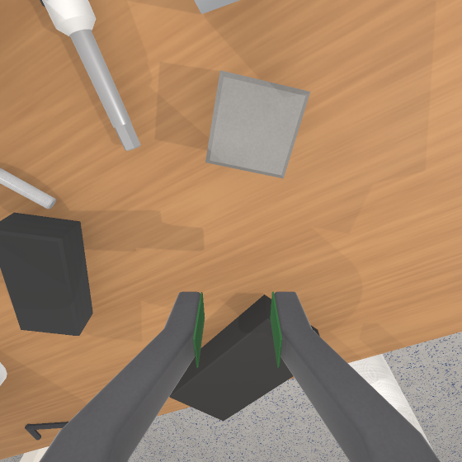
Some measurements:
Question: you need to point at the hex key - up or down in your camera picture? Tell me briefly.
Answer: In the picture, down.

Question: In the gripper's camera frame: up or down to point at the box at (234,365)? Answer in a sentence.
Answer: Move the hand down.

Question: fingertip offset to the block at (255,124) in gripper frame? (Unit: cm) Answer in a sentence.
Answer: Shift 1 cm right, 7 cm up and 2 cm forward.

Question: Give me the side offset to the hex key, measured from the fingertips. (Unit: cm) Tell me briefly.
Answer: Estimate: 17 cm left.

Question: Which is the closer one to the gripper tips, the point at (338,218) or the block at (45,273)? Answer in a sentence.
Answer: I'd say the point at (338,218).

